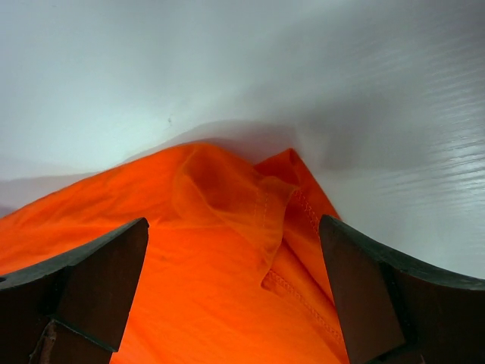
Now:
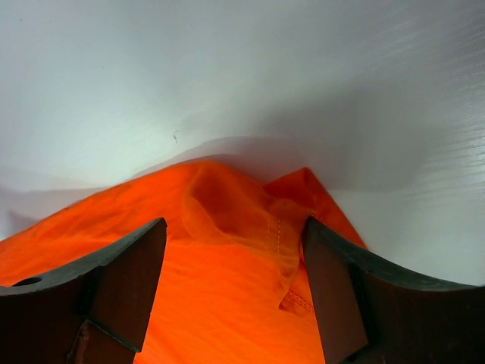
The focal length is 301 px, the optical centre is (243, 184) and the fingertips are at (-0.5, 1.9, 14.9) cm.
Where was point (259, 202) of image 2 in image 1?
[249, 179]
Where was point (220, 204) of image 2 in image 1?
[212, 182]
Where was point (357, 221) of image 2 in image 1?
[336, 199]
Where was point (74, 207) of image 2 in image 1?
[62, 192]
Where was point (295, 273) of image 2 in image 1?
[278, 249]
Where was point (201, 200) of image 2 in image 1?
[194, 178]
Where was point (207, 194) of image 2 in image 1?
[200, 173]
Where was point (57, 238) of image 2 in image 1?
[41, 224]
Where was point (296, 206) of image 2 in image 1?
[282, 183]
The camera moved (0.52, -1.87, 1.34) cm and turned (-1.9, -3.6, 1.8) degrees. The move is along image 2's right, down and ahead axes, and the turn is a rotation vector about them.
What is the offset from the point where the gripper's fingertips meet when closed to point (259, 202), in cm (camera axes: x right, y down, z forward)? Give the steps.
Same point in image 1: (249, 179)
Lens distortion: small
Corrected for the turn = (249, 179) rotated by (1.9, 3.6, -1.8) degrees = (268, 168)
Shift in y = 168 - 202 = -34 px
Pixels from centre = 168 - 184 = -16 px
Depth = (focal length · move down - pixels from centre · move ahead) / shift = (301 · (-1.87) - (-16) · 1.34) / (-34) = (-562.87 - (-21.44)) / (-34) = -541.43 / (-34) = 15.9 cm
Right of the camera = (x - centre x) · depth / focal length = (259 - 243) · 15.9 / 301 = 0.8 cm
Down from the camera = (y - centre y) · depth / focal length = (202 - 184) · 15.9 / 301 = 1.0 cm
From the fingertips = (right, down, depth) - fingertips = (0.8, 1.0, 15.9) - (-0.5, 1.9, 14.9) = (1.3, -0.9, 1.0) cm
Between the fingers? maybe
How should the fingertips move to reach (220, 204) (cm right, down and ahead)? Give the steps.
Same point in image 1: (212, 182)
Lens distortion: small
Corrected for the turn = (212, 182) rotated by (1.9, 3.6, -1.8) degrees = (231, 173)
Shift in y = 173 - 204 = -31 px
Pixels from centre = 173 - 184 = -11 px
Depth = (focal length · move down - pixels from centre · move ahead) / shift = (301 · (-1.87) - (-11) · 1.34) / (-31) = (-562.87 - (-14.74)) / (-31) = -548.13 / (-31) = 17.7 cm
Right of the camera = (x - centre x) · depth / focal length = (220 - 243) · 17.7 / 301 = -1.4 cm
Down from the camera = (y - centre y) · depth / focal length = (204 - 184) · 17.7 / 301 = 1.2 cm
From the fingertips = (right, down, depth) - fingertips = (-1.4, 1.2, 17.7) - (-0.5, 1.9, 14.9) = (-0.9, -0.7, 2.8) cm
Between the fingers? no
